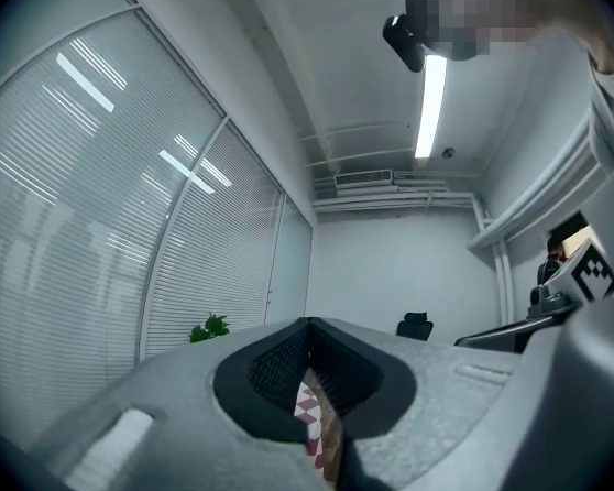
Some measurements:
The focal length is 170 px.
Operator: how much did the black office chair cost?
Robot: can't tell from the photo
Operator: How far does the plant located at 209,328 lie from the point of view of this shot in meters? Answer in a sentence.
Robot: The plant located at 209,328 appears at a camera distance of 0.800 m.
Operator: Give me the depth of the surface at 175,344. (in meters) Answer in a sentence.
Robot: The picture puts the surface at 175,344 at a depth of 0.711 m.
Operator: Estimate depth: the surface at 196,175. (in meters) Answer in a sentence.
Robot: Along the camera's viewing axis, the surface at 196,175 is 0.887 m out.
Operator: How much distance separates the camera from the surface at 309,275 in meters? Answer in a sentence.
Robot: The camera is separated from the surface at 309,275 by 2.712 m.
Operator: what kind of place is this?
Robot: an office-like room
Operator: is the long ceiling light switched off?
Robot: No, it's lit.
